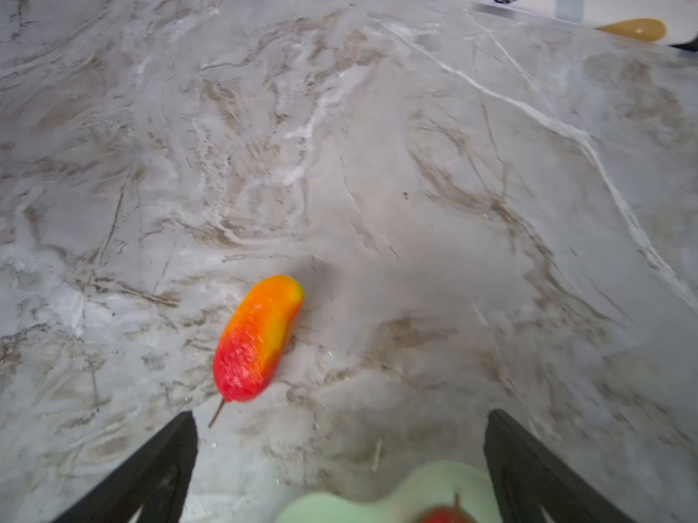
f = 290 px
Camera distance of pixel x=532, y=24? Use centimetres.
Estimated at 29.2 cm.
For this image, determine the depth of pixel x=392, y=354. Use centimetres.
Around 21.0 cm.
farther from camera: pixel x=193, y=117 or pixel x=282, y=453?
It would be pixel x=193, y=117.
